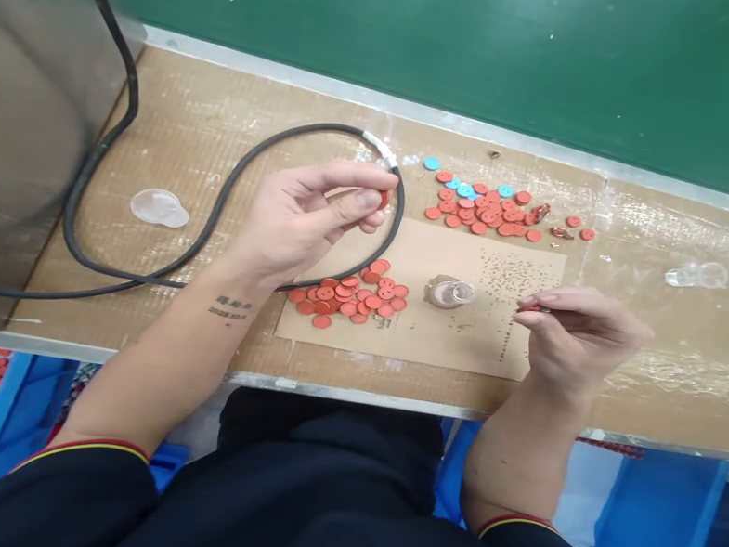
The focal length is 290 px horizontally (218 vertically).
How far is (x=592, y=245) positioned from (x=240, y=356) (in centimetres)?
42.8

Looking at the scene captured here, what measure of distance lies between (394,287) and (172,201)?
231 millimetres

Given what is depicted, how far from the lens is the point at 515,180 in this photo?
35.3 centimetres

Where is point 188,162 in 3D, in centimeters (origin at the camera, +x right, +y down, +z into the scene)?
(-17.2, -14.3, 28.5)

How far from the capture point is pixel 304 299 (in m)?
0.283

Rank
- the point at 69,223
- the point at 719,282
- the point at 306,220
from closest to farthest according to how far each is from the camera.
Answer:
1. the point at 306,220
2. the point at 69,223
3. the point at 719,282

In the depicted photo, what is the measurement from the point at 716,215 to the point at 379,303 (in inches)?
18.63

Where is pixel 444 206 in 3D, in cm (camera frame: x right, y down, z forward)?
(8.5, -9.5, 32.9)

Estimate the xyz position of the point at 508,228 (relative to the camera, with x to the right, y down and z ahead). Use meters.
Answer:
(0.159, -0.065, 0.342)

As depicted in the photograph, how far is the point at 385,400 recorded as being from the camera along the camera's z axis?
11.48 inches

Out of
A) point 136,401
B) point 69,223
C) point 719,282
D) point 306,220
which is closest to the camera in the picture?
point 306,220

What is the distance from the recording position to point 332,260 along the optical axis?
295 mm

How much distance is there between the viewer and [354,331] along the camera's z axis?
290mm

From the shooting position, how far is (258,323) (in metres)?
0.279

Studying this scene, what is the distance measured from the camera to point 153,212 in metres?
0.251

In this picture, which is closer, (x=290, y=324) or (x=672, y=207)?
(x=290, y=324)

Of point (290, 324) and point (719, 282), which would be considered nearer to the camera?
point (290, 324)

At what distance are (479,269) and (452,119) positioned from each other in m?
0.227

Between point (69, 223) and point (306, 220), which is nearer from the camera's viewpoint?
point (306, 220)

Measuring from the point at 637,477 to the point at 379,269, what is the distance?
80.9cm

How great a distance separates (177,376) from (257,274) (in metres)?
0.119

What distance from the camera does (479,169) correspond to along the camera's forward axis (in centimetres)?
34.5

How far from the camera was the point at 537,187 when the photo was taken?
1.175ft
